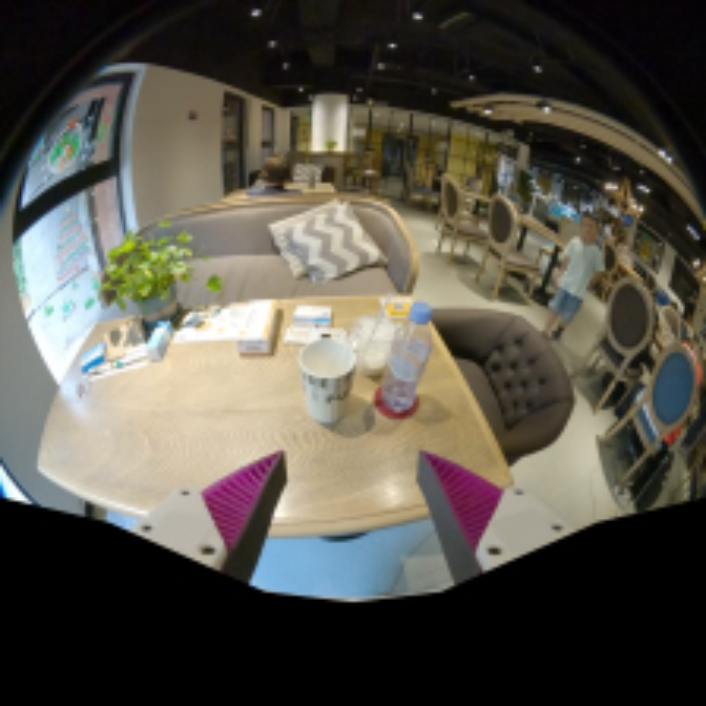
The actual distance between the dark armchair seen at [515, 379] and the grey-white cup seen at [329, 382] is close to 0.75 m.
The round pale wooden table seen at [190, 442] and the zigzag cushion seen at [323, 241] sit about 1.16 m from each other.
The camera's distance to the dark armchair seen at [515, 379] comes out to 0.85 m.
Relative to the camera, the zigzag cushion seen at [323, 241] sits at a depth of 1.31 m.
The grey-white cup seen at [329, 382] sits 0.41 m from the camera.
The depth of the potted green plant seen at [143, 278] is 0.53 m.
